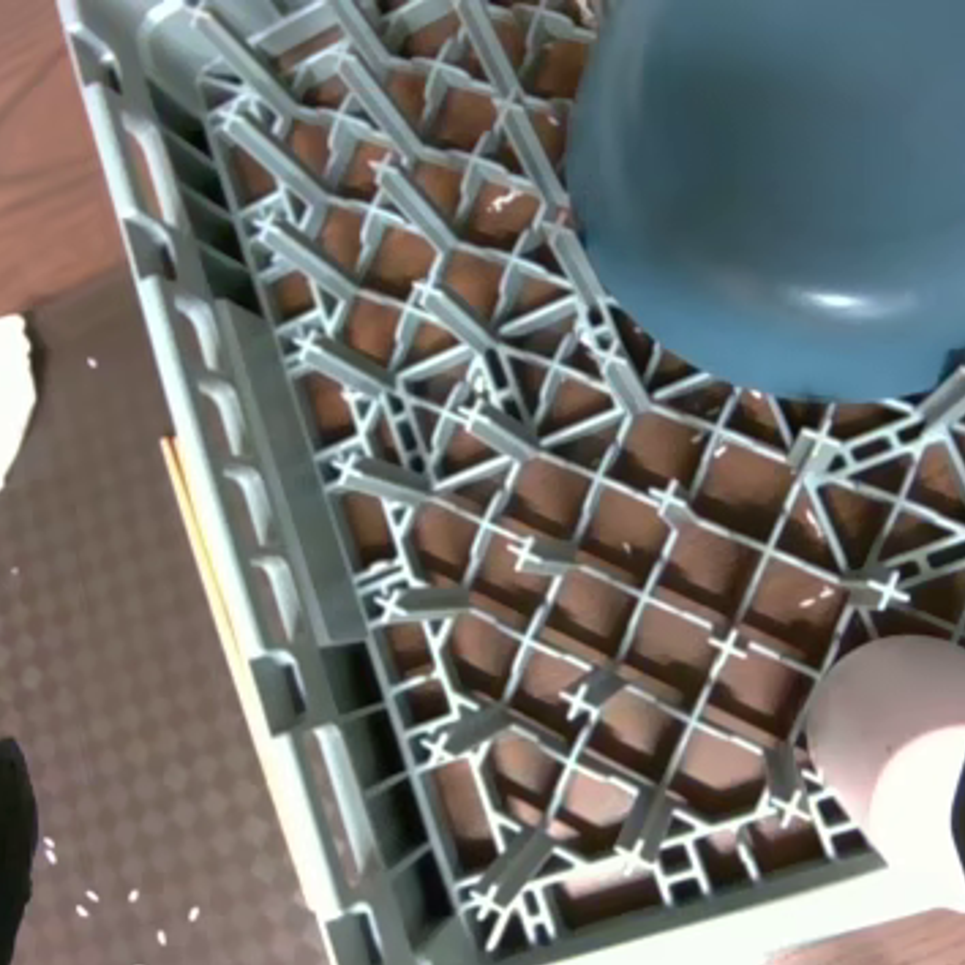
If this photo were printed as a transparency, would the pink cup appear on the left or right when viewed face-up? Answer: right
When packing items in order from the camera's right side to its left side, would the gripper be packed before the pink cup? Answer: no
